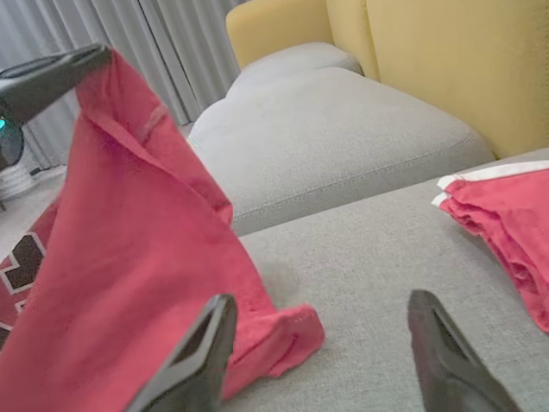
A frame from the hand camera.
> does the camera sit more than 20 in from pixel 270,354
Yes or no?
No
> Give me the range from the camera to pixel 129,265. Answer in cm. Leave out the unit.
26.5
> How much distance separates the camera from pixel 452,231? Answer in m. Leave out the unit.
0.302
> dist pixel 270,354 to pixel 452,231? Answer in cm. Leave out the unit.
16.8
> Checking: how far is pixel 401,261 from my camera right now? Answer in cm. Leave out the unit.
28.5
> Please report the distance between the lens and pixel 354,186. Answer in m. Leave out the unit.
0.596
